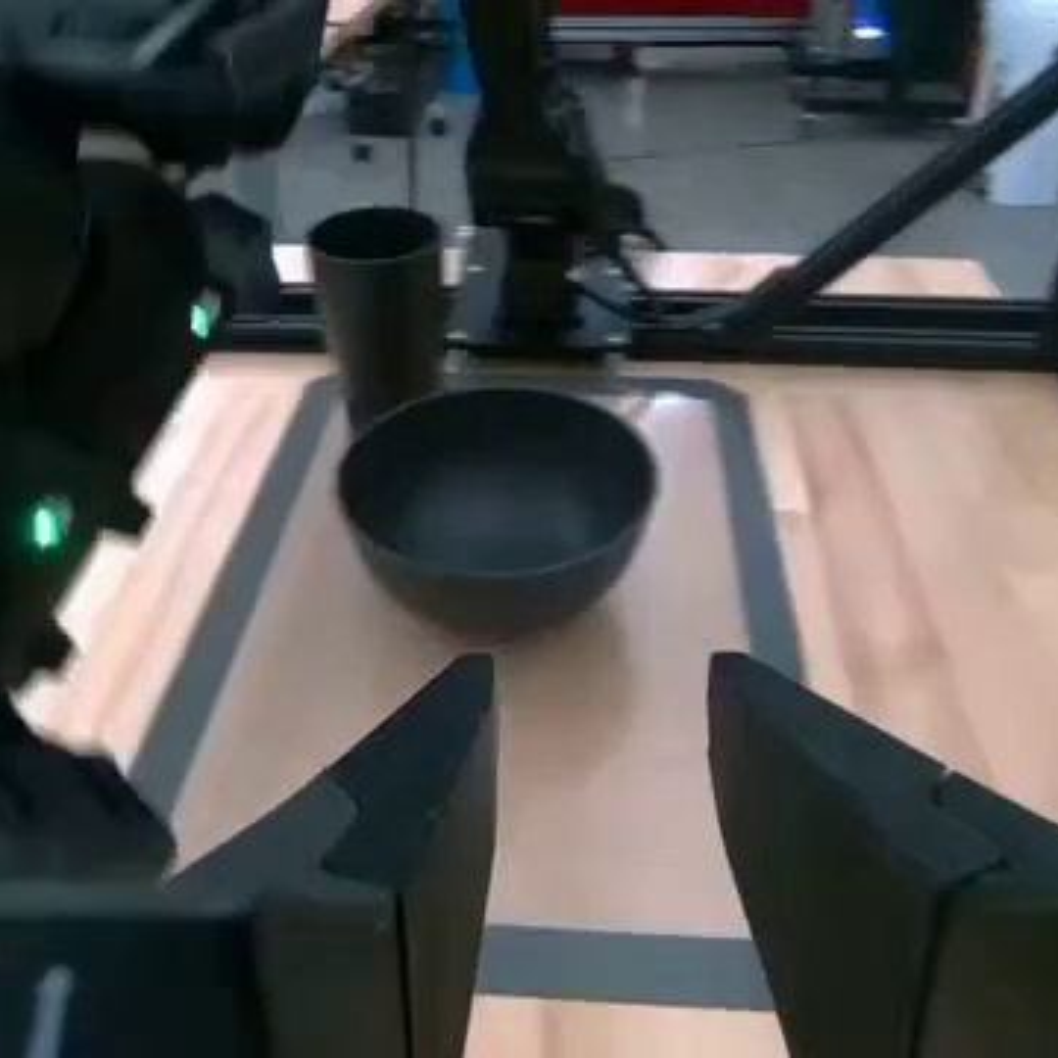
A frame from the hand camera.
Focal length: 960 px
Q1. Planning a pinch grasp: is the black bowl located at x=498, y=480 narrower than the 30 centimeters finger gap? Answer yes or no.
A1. Yes.

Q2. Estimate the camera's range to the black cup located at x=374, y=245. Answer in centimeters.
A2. Somewhere near 54.0 centimeters.

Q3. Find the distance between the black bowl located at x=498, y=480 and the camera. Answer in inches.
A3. 20.0 inches, roughly.

